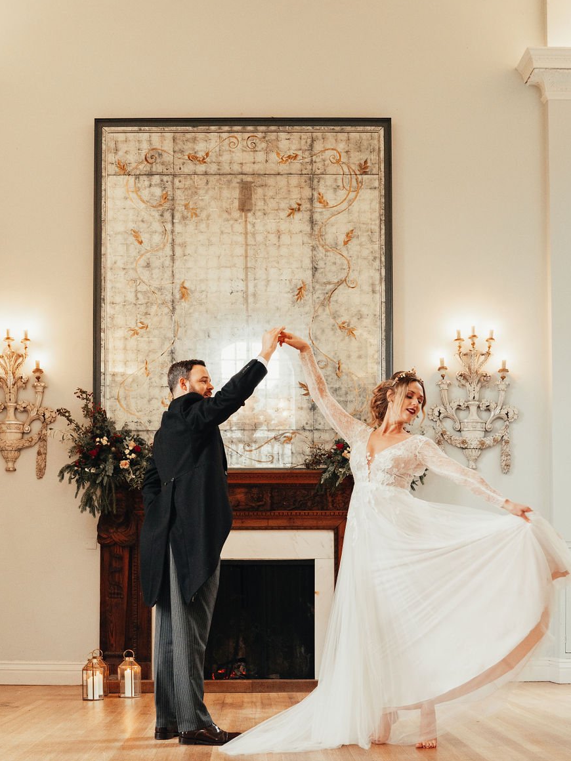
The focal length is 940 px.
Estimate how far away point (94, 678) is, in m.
5.867
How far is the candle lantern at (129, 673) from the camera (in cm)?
596.5
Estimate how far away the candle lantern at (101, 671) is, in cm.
596.1
